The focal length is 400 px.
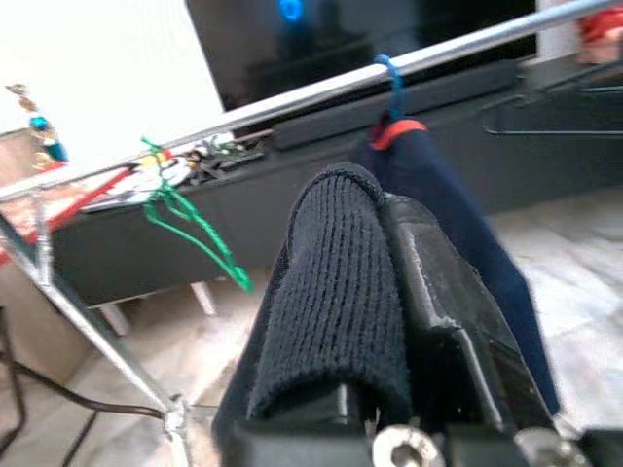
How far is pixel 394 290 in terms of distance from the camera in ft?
0.205

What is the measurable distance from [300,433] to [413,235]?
38 millimetres

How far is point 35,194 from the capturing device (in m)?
0.503

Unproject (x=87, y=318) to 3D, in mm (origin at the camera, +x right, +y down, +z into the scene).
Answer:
(-385, 159, 661)

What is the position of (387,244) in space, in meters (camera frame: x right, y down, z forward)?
(0.014, 0.003, 0.071)

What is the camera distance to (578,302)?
110.3 centimetres

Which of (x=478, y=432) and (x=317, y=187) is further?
(x=317, y=187)

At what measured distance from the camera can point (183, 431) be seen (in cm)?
79.6

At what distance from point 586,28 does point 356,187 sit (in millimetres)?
1305

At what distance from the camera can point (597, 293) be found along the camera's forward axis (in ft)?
3.653

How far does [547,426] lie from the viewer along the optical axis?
0.218 feet

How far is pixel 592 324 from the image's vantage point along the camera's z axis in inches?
40.43

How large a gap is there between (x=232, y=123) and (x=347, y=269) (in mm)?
418

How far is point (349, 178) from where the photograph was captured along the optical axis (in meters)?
0.082

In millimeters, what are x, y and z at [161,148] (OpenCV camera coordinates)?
(-184, -93, 471)

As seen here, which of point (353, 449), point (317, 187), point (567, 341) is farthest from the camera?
point (567, 341)

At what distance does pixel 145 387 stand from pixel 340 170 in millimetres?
818

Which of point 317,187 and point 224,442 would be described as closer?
point 224,442

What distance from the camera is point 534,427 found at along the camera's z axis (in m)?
0.064

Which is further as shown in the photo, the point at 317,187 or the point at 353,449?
the point at 317,187

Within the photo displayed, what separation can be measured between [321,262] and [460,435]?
3.3 cm

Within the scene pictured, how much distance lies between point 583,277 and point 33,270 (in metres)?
1.379

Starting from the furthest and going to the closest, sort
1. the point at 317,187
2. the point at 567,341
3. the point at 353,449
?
the point at 567,341
the point at 317,187
the point at 353,449
